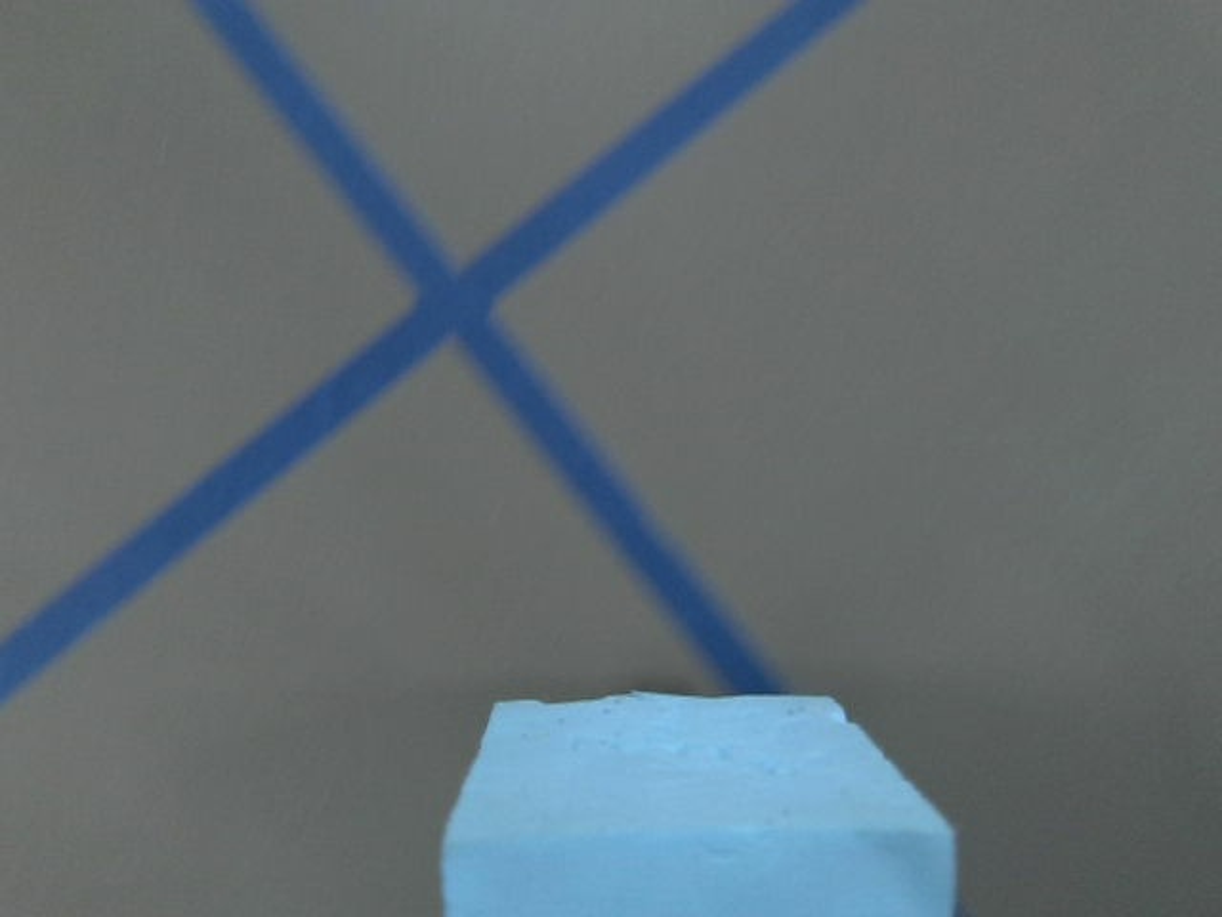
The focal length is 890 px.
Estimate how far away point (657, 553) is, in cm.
18.0
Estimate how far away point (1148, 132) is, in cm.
19.1
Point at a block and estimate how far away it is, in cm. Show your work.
Location: (634, 803)
Opposite edges: (457, 805), (930, 805)
Size in the image = 930 - 457 = 473 px
Real size ≈ 6.2 cm
Depth = focal length · real size / size in the image = 890 · 6.2 / 473 = 11.7 cm
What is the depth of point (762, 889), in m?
0.11
